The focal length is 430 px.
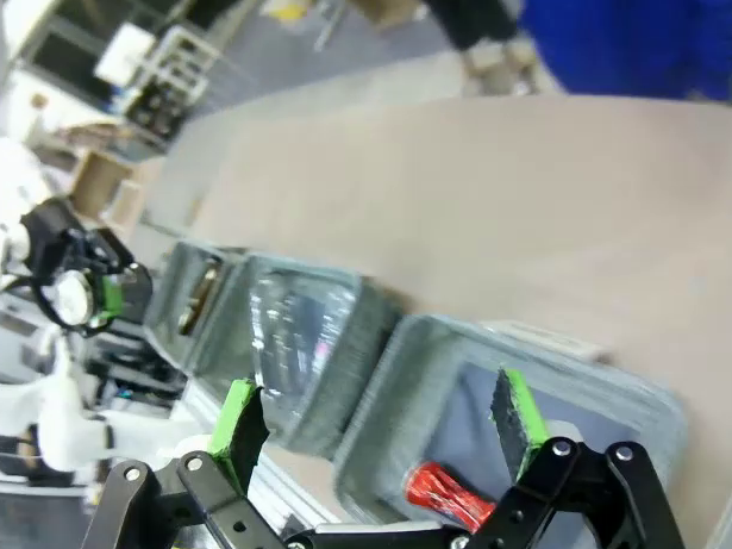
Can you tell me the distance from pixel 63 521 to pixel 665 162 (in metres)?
4.07

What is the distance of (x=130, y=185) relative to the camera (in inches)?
83.44

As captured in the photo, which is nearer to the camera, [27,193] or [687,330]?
[687,330]

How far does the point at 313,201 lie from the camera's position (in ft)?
2.44

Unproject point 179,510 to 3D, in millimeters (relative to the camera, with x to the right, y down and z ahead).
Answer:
(-48, 60, 92)

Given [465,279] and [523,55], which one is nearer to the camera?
[465,279]

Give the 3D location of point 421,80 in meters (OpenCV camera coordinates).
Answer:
(0.280, -0.975, 2.018)

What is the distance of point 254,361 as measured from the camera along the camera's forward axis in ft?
2.21

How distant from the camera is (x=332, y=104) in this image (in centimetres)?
249.6

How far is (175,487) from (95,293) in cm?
39.9

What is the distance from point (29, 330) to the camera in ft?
7.77

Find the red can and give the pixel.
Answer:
(450,492)

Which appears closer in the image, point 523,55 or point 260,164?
point 260,164

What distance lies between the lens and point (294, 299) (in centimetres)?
67.3

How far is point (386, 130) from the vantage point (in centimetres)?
68.5

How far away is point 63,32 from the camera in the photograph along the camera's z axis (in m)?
3.79

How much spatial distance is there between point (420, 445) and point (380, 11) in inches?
106.49

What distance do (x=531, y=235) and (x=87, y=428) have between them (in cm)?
90.9
